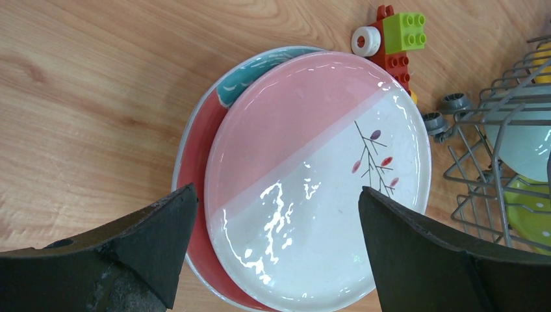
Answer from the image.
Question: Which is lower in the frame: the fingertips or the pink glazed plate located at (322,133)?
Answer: The fingertips.

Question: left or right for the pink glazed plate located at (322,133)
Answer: Right.

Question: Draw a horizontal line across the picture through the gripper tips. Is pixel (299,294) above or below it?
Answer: Below.

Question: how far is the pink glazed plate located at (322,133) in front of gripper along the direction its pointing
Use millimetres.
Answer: 74 millimetres.

